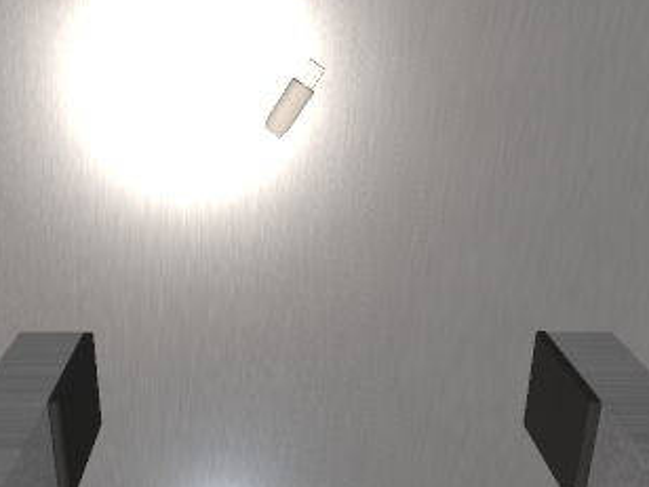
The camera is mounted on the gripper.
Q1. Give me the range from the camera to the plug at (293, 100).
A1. 0.428 meters

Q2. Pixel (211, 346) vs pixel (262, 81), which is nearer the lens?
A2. pixel (262, 81)

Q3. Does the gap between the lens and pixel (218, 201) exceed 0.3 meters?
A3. yes

